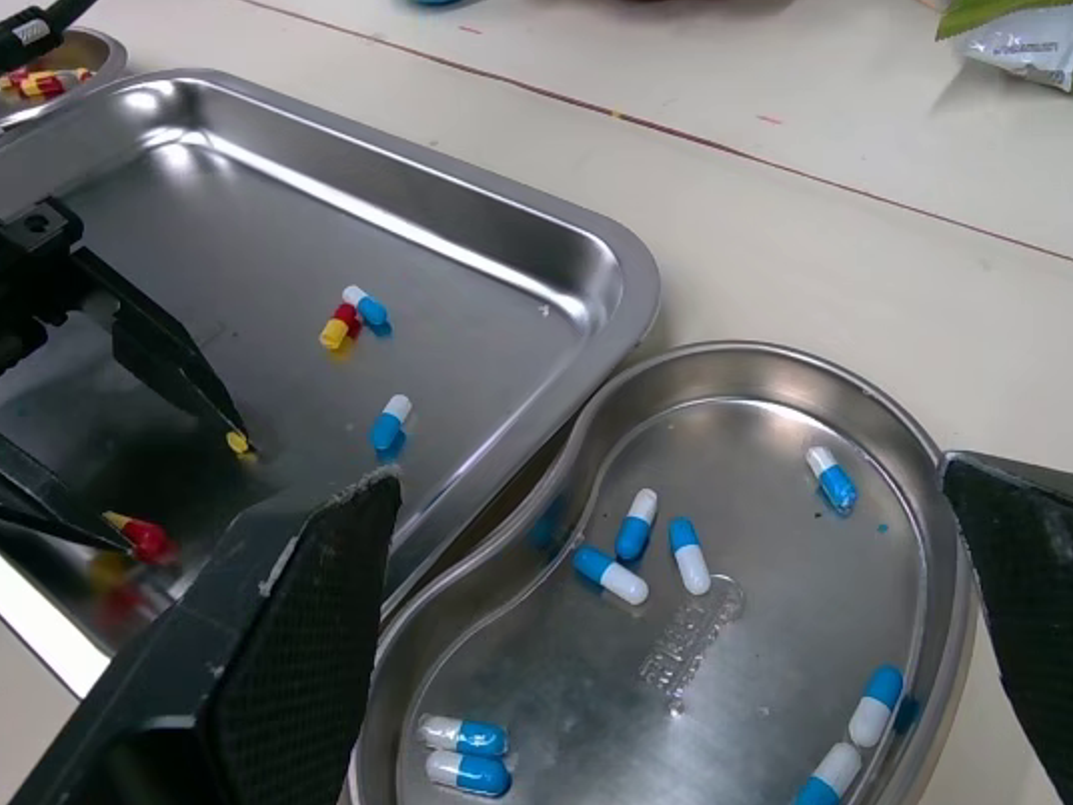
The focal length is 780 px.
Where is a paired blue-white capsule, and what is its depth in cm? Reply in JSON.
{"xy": [631, 541], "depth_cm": 21.2}
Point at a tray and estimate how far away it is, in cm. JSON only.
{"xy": [671, 721], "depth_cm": 18.6}
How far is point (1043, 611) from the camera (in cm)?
7.9
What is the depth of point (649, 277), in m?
0.256
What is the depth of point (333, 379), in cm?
26.6
